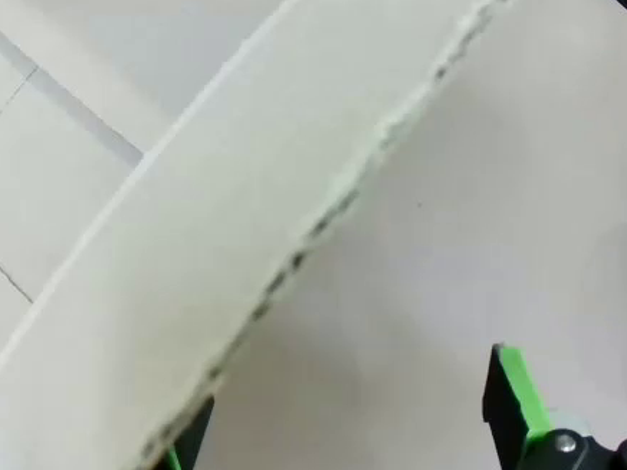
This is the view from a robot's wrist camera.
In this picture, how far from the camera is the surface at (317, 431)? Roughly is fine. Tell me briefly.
Roughly 25 cm from the viewpoint.
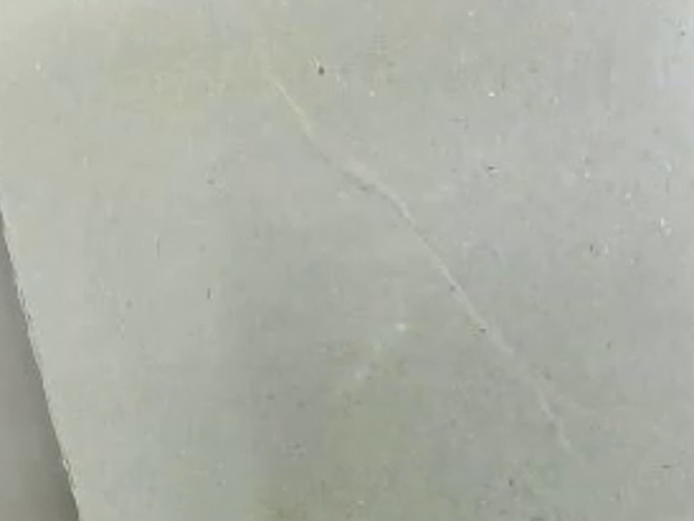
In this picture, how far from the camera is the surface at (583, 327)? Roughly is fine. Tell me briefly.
Roughly 13 cm from the viewpoint.
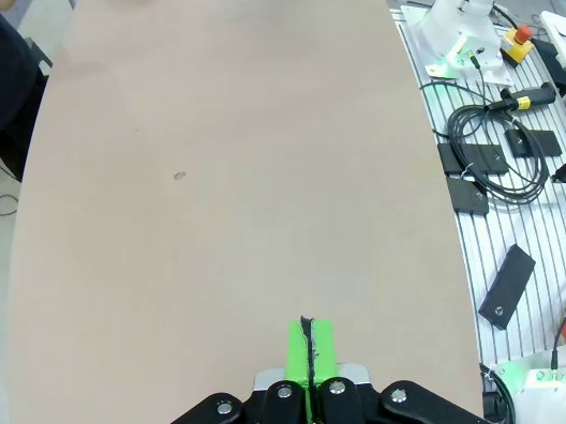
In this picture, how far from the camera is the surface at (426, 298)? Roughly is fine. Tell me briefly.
Roughly 44 cm from the viewpoint.
